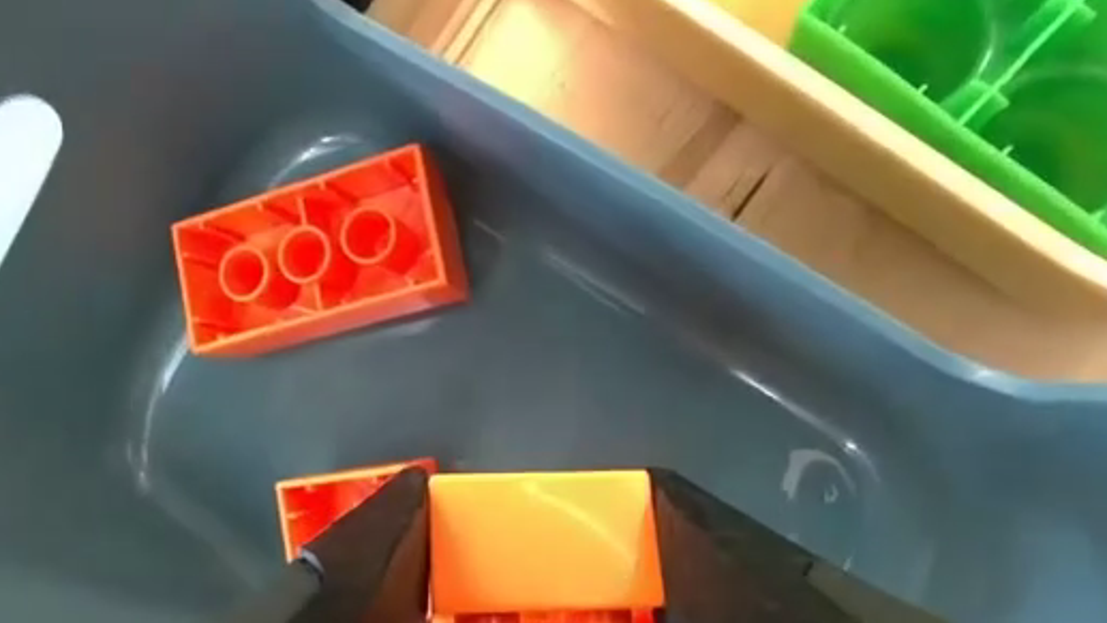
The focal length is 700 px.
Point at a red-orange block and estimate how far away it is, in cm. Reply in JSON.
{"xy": [328, 257], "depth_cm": 15.5}
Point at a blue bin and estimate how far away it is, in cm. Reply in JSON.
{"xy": [37, 463], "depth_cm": 16.8}
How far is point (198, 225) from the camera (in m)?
0.16
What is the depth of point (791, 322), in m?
0.12
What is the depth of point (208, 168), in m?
0.17
